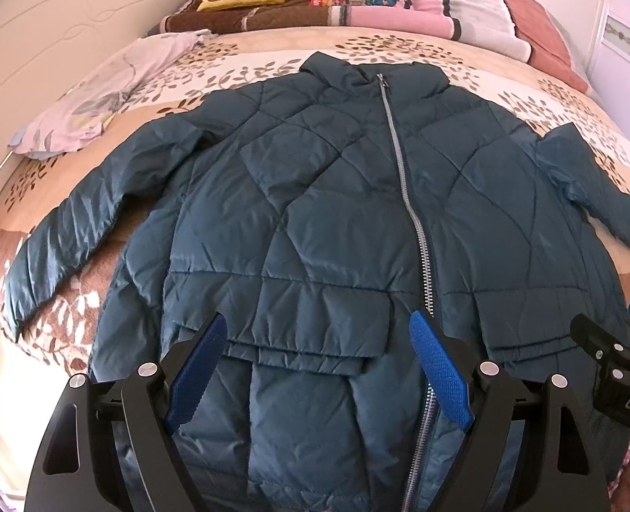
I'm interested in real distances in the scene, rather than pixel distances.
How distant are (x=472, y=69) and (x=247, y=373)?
2.428ft

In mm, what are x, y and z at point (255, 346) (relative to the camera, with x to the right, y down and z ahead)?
(-37, 56, 162)

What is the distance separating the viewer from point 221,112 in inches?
11.79

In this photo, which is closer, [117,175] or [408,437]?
[408,437]

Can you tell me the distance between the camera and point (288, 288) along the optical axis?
17.7 centimetres

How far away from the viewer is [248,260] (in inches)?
7.45

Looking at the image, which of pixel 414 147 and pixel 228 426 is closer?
pixel 228 426

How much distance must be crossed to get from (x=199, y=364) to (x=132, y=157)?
0.839ft

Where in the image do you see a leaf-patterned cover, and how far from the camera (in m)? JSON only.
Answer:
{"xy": [411, 47], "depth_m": 0.526}

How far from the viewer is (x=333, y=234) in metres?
0.195

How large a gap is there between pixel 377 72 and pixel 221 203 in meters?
0.340

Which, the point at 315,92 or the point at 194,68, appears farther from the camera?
the point at 194,68

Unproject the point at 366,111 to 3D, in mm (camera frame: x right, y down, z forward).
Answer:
(66, -186, 316)

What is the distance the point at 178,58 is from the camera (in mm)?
579

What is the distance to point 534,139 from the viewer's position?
26.4cm

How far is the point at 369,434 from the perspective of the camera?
0.462 feet

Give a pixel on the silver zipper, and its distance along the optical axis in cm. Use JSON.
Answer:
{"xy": [416, 225], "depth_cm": 20.9}

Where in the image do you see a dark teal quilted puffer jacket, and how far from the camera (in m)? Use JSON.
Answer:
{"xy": [321, 207], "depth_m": 0.209}

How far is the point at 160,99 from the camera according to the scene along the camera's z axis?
0.424 meters

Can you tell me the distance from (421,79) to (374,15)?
56.5cm

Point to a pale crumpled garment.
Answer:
(96,100)
